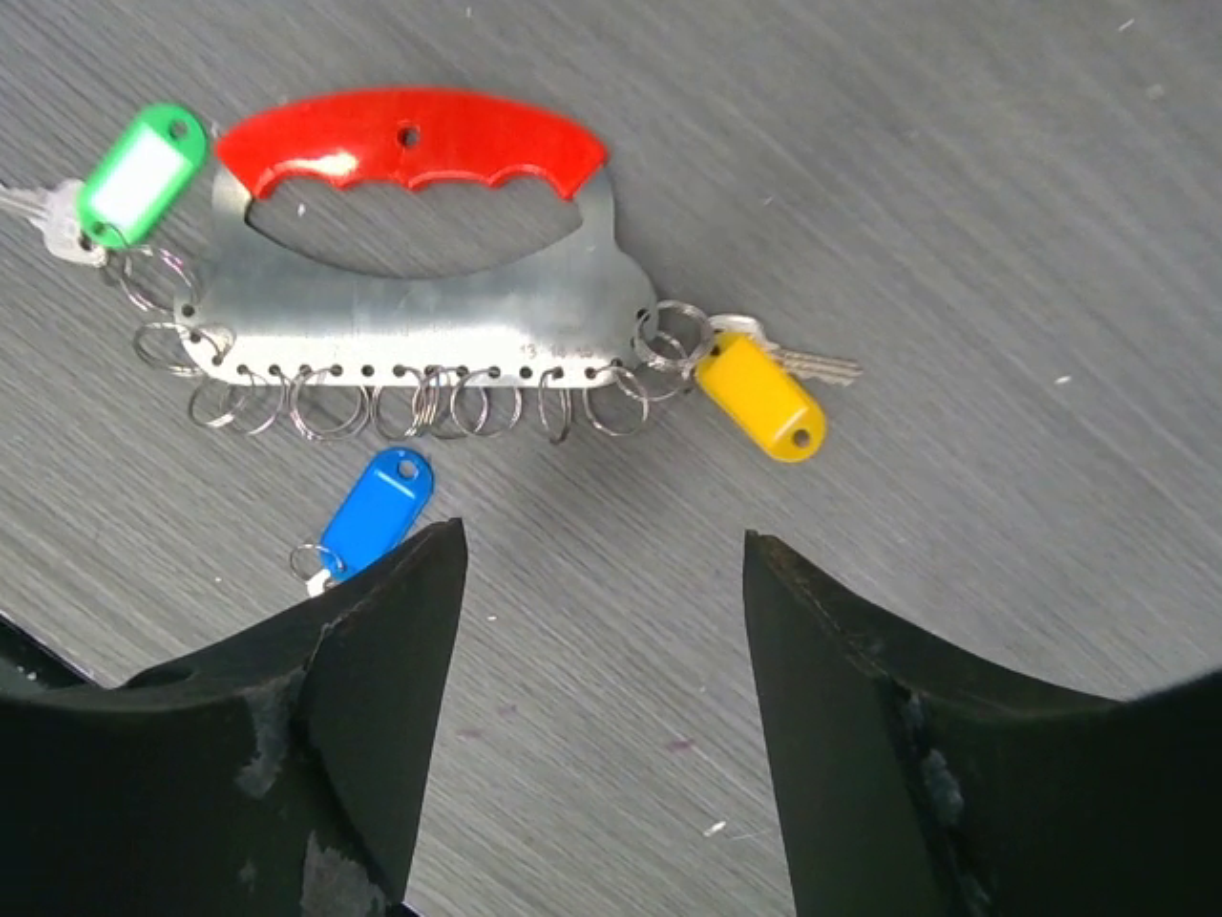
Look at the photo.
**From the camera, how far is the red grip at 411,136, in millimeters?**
about 228 millimeters

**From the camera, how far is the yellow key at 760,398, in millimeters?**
about 236 millimeters

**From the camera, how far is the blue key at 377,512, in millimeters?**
about 244 millimeters

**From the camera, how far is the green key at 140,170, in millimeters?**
about 226 millimeters

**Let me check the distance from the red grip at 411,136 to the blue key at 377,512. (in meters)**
about 0.119 meters

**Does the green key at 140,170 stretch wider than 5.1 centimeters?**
no

